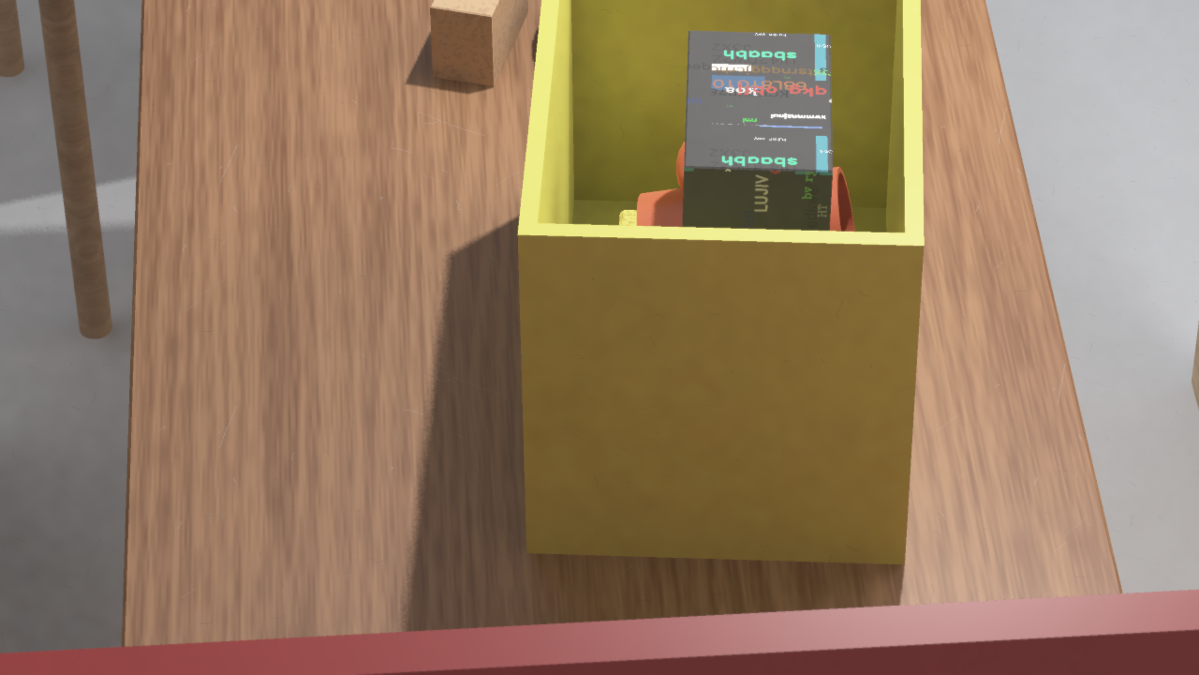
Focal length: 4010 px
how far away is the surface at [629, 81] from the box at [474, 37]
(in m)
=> 0.16 m.
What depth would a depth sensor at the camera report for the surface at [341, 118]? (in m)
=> 2.40 m.
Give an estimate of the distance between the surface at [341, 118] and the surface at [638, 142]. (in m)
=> 0.20 m.
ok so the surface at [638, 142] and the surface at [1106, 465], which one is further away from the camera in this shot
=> The surface at [1106, 465].
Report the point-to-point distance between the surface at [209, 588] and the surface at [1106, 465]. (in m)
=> 1.32 m.
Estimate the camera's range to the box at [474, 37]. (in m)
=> 2.40 m.
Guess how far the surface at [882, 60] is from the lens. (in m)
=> 2.26 m.
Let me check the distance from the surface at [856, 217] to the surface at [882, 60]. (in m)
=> 0.11 m.
